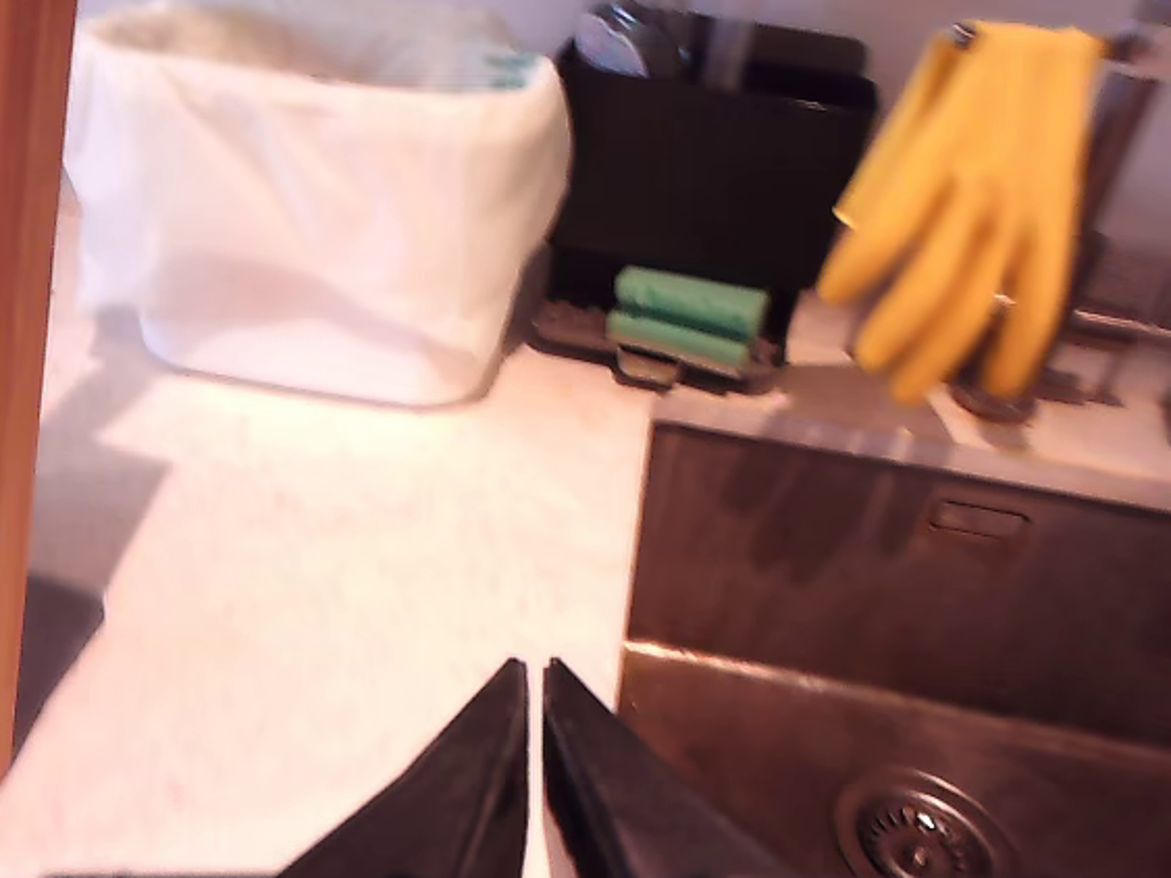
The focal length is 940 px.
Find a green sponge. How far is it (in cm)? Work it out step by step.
Location: (720, 308)
Edges: (617, 288), (761, 317)
Size in pixels = sqrt((761 - 617)**2 + (317 - 288)**2) = 147 px
Actual size ~ 9.7 cm
Depth = focal length * actual size / size in pixels = 940 * 9.7 / 147 = 62.0 cm
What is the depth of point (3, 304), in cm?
24.9
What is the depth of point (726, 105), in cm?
55.8
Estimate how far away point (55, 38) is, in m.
0.239
